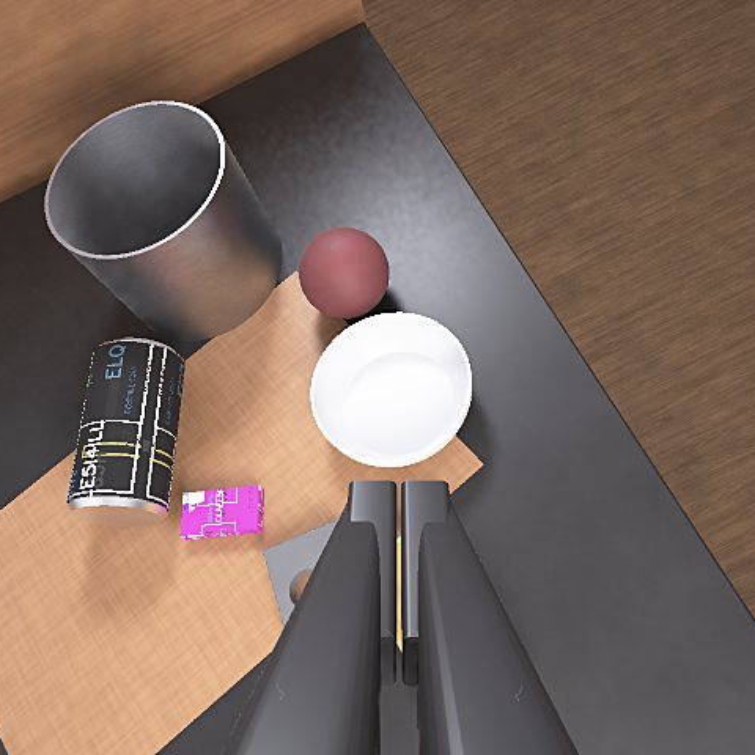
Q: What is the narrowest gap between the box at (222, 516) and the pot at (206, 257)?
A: ~129 mm
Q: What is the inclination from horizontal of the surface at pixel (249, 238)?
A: ~90 deg
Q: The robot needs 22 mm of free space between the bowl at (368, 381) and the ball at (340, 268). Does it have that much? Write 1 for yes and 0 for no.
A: 0
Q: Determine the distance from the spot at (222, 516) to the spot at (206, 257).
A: ~179 mm
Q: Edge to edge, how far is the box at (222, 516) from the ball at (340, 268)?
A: ~131 mm
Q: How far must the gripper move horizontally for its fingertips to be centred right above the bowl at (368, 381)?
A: ~184 mm
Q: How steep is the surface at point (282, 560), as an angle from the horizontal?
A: ~0 deg
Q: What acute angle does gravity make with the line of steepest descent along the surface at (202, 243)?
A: ~0 deg
